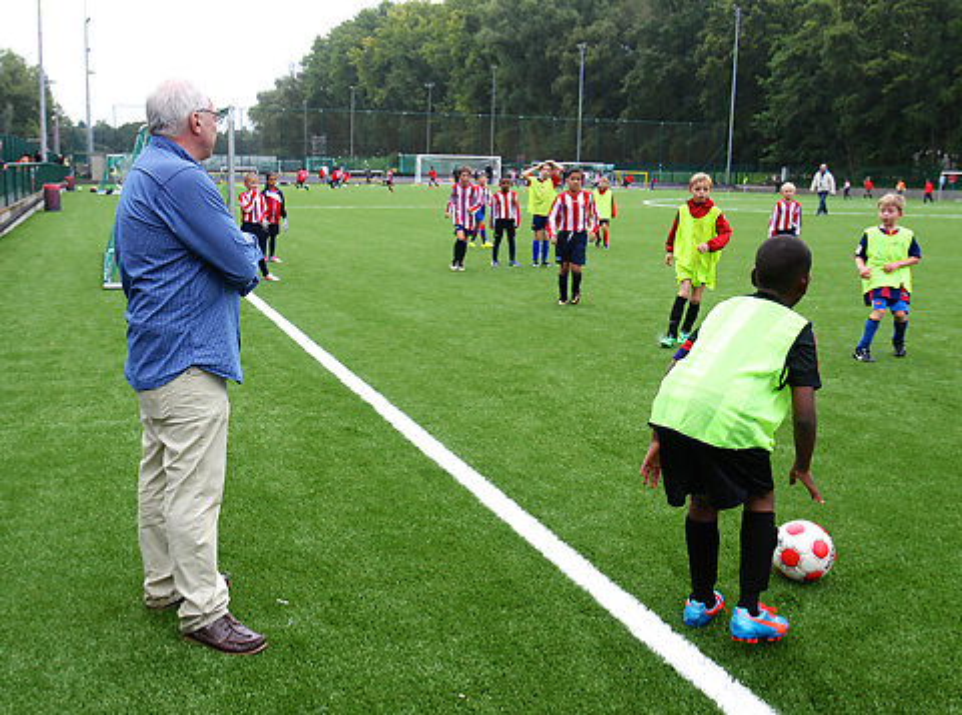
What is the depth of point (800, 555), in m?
3.885
